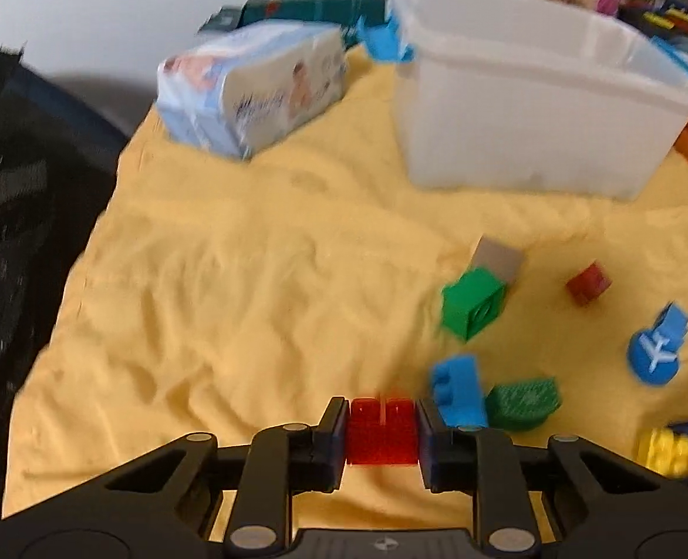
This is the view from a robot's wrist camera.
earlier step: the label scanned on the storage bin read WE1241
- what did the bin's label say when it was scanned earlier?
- WE1241
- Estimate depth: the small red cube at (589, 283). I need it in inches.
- 10.1in.
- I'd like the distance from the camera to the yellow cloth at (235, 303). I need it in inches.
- 10.2in.
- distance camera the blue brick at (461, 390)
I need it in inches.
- 7.9in.
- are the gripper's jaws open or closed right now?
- closed around a red block
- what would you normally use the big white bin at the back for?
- storing or carrying things
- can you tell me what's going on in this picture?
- a black gripper is over a wrinkled yellow cloth with colourful toy blocks scattered on it, and there's a white plastic bin and a soft packet further back.
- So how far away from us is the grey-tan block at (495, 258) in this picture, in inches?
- 10.0in.
